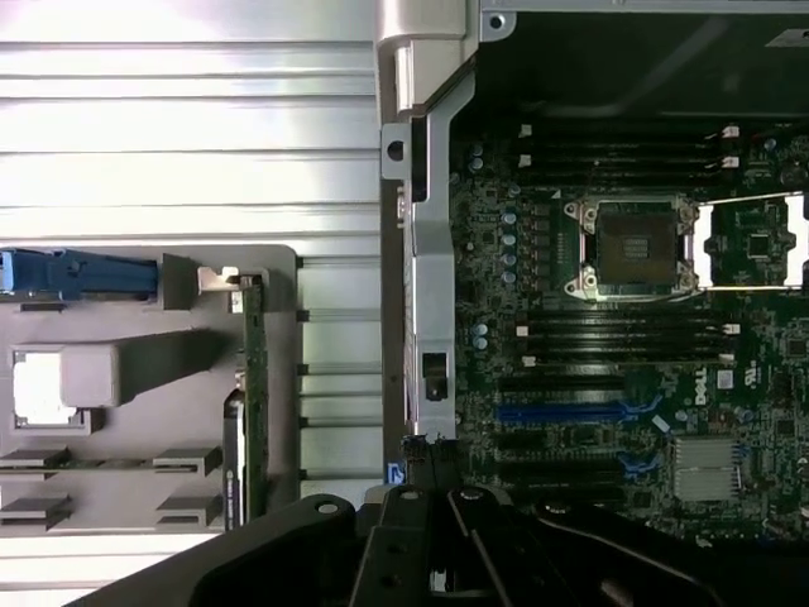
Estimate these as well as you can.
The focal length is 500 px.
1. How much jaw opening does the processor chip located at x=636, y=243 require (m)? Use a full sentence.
Edge to edge, the processor chip located at x=636, y=243 spans 0.056 m.
